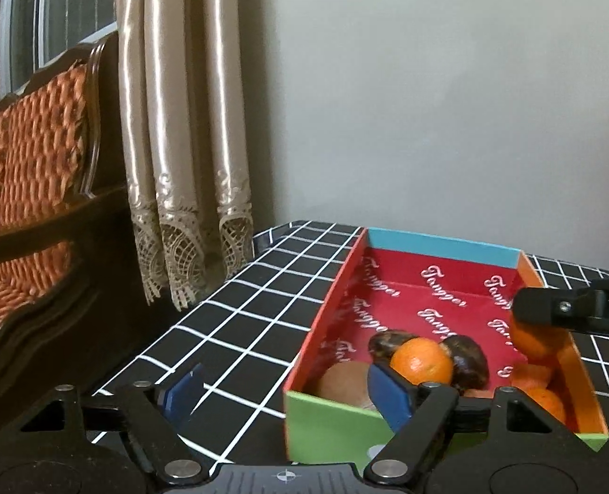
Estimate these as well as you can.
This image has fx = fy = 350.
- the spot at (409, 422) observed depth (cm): 7.4
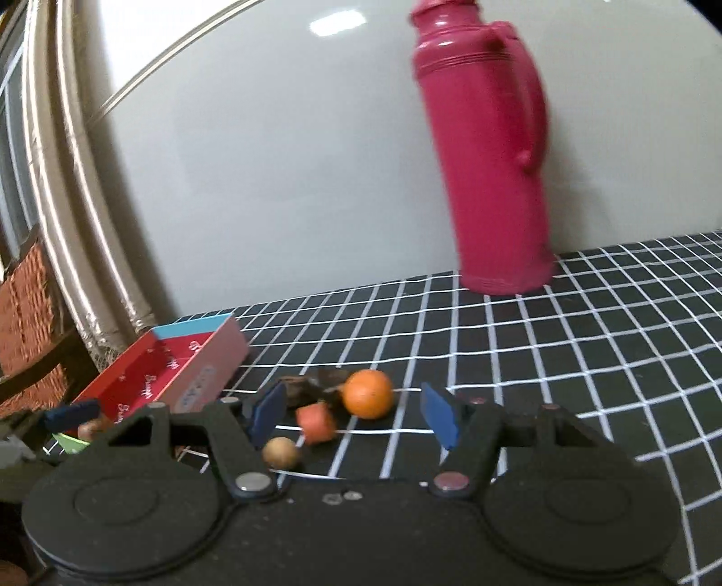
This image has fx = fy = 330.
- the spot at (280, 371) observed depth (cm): 35.9
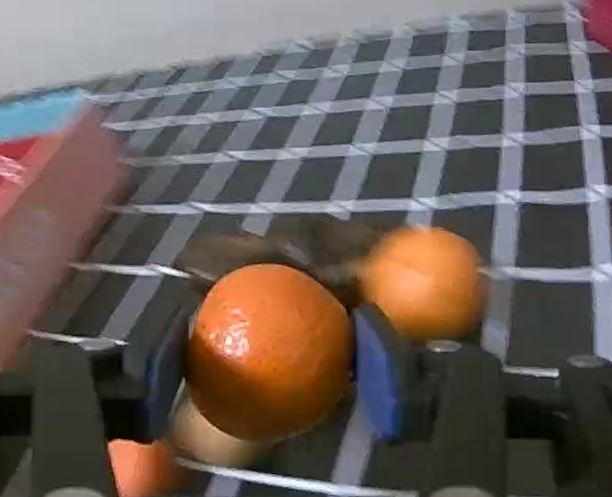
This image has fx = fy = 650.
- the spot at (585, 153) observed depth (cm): 27.5
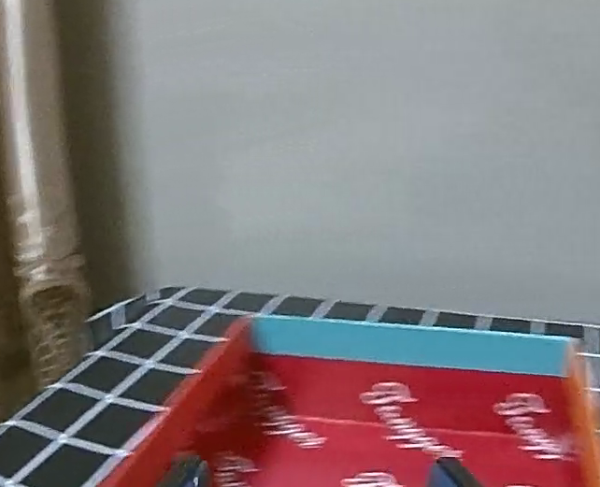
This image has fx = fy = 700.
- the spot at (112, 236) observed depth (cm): 63.6
